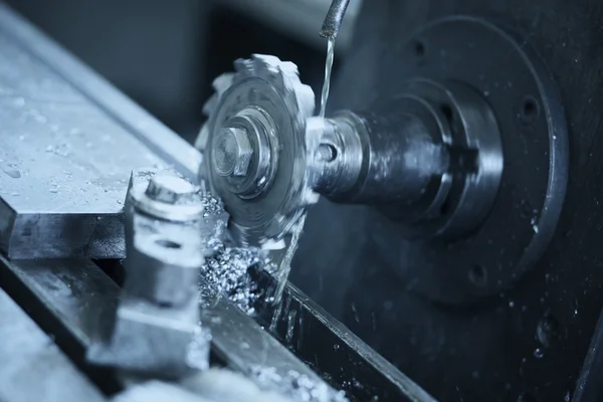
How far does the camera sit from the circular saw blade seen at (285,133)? about 0.708 metres
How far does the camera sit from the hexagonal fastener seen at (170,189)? about 0.640 metres
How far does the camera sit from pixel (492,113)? about 0.809 metres
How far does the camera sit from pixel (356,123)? about 0.790 metres
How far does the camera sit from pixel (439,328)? about 0.853 metres
